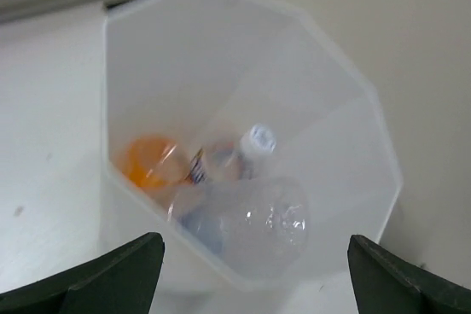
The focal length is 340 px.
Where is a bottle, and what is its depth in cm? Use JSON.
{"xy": [222, 161], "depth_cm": 32.7}
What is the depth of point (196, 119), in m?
0.344
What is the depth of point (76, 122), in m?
0.434
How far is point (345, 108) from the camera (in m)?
0.295
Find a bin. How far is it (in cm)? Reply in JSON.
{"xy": [202, 67], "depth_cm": 28.3}
